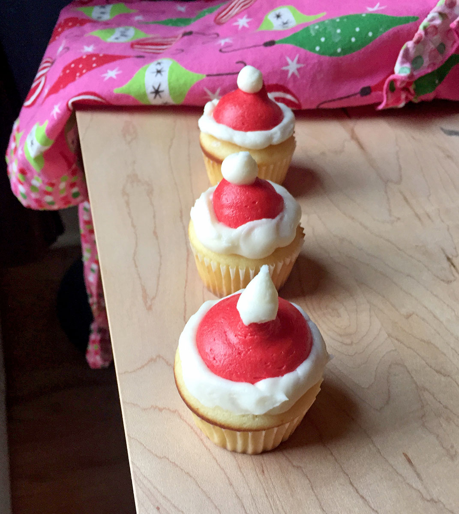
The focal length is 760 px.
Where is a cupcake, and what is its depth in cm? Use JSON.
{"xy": [249, 367], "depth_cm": 34.8}
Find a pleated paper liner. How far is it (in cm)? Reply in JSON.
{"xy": [245, 424], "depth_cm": 35.2}
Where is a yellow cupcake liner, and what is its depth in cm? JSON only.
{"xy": [248, 437], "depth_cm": 36.1}
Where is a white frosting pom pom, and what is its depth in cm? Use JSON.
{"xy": [259, 300], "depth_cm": 33.2}
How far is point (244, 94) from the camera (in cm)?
46.8
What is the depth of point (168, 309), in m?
0.436
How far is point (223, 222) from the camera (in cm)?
41.1
